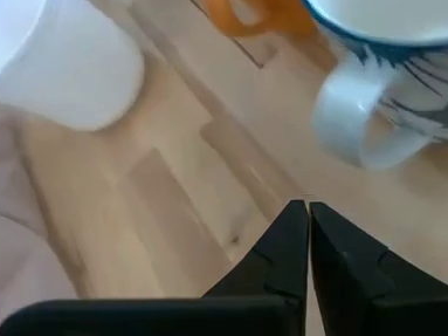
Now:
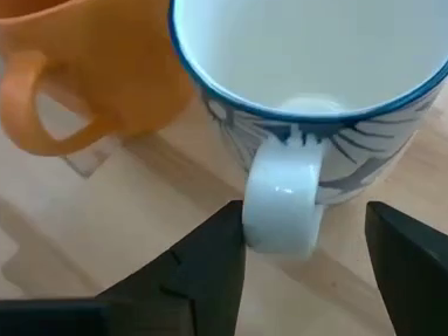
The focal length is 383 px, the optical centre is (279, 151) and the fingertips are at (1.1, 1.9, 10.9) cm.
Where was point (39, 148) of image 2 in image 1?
[229, 28]
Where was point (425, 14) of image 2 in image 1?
out of view
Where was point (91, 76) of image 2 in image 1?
out of view
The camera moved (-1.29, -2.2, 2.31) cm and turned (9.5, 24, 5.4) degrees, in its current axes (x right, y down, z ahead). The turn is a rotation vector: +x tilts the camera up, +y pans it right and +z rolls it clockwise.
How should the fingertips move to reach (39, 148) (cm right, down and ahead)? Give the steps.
In image 1: (229, 28)
Lens distortion: small
Corrected for the turn = (229, 28) rotated by (-9.5, -24, -5.4) degrees = (40, 96)
Disparity in y = 96 − 148 = -52 px
Pixels from centre = 96 − 151 = -55 px
Depth = (focal length × move down − pixels from centre × move ahead) / disparity = (383 × (-2.2) − (-55) × 2.31) / (-52) = (-842.6 − (-127.05)) / (-52) = -715.55 / (-52) = 13.8 cm
Right of the camera = (x − centre x) × depth / focal length = (39 − 279) × 13.8 / 383 = -8.6 cm
Down from the camera = (y − centre y) × depth / focal length = (148 − 151) × 13.8 / 383 = -0.1 cm
From the fingertips = (right, down, depth) − fingertips = (-8.6, -0.1, 13.8) − (1.1, 1.9, 10.9) = (-9.7, -2.0, 2.9) cm
Is that point where the fingertips would close? no
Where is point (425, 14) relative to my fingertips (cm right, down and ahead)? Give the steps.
In image 1: out of view, so can't triangulate
Depth by eye ≈ 12.1 cm
Right of the camera = (x − centre x) × depth / focal length = (425 − 279) × 12.1 / 383 = 4.6 cm
Down from the camera = (y − centre y) × depth / focal length = (14 − 151) × 12.1 / 383 = -4.3 cm
From the fingertips = (right, down, depth) − fingertips = (4.6, -4.3, 12.1) − (1.1, 1.9, 10.9) = (3.5, -6.2, 1.2) cm
Is that point where the fingertips would close? no
